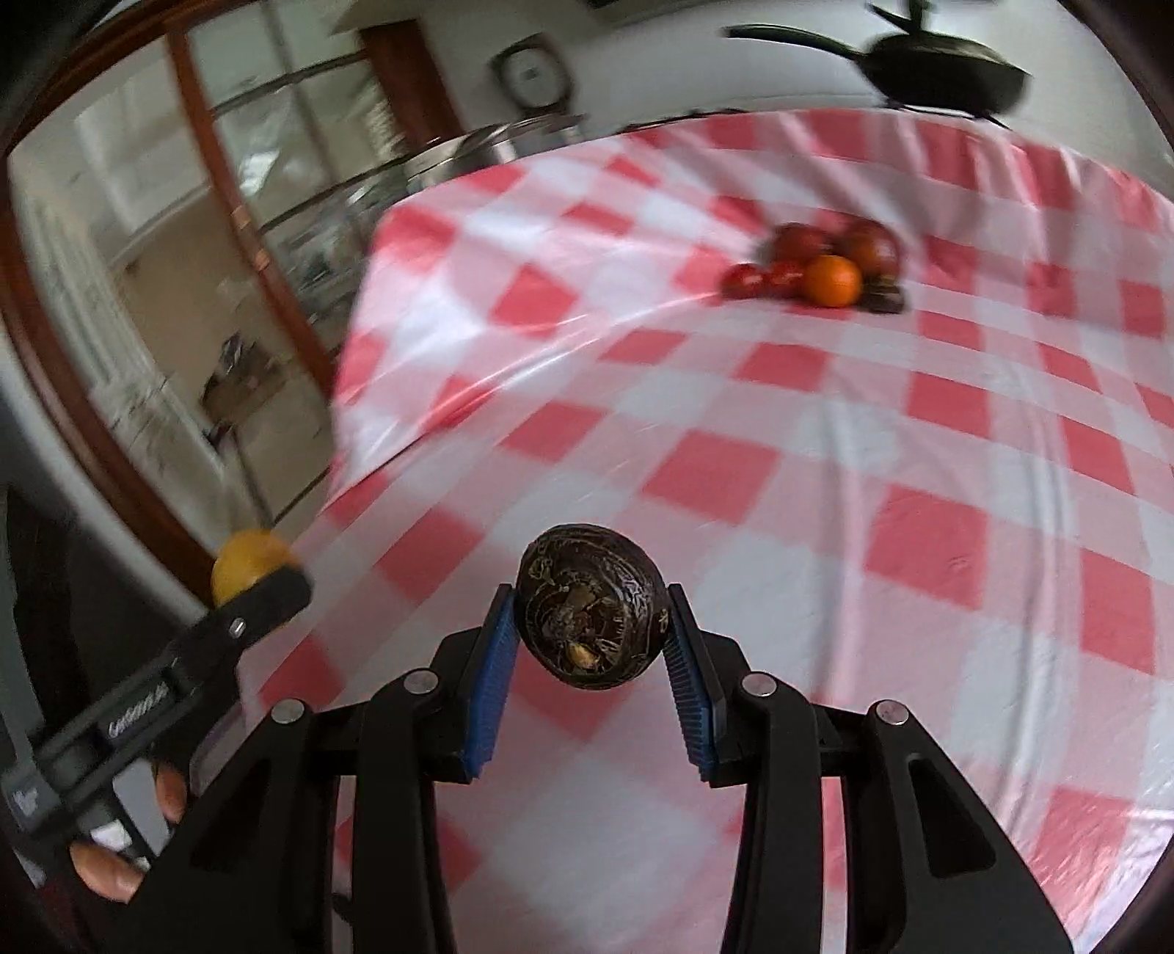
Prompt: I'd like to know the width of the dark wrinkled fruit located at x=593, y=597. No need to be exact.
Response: The real-world width of the dark wrinkled fruit located at x=593, y=597 is close to 4 centimeters.

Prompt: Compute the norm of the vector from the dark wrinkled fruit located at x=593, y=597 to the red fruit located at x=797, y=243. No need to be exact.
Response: The straight-line distance between the dark wrinkled fruit located at x=593, y=597 and the red fruit located at x=797, y=243 is 38 centimeters.

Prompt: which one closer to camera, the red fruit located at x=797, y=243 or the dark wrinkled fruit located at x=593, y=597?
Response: Comparing the red fruit located at x=797, y=243 and the dark wrinkled fruit located at x=593, y=597, the smaller distance from the camera belongs to the dark wrinkled fruit.

